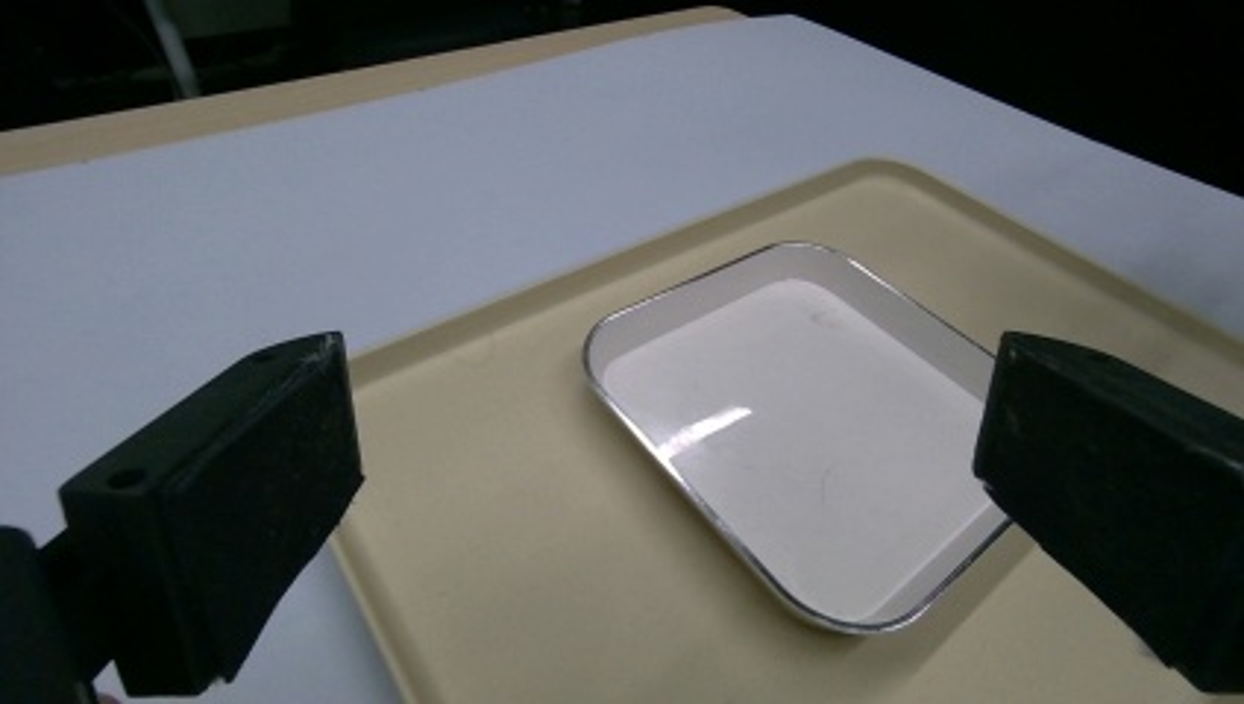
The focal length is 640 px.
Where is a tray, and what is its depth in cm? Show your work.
Location: (787, 382)
Endpoints: (703, 277), (964, 567)
Span in the image = √((964 − 703)² + (567 − 277)²) = 390 px
Physical span ≈ 15.9 cm
Depth = focal length × physical span / span in the image = 640 × 15.9 / 390 = 26.1 cm
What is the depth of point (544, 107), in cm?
43.7
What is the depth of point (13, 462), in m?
0.215
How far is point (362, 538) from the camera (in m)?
0.205
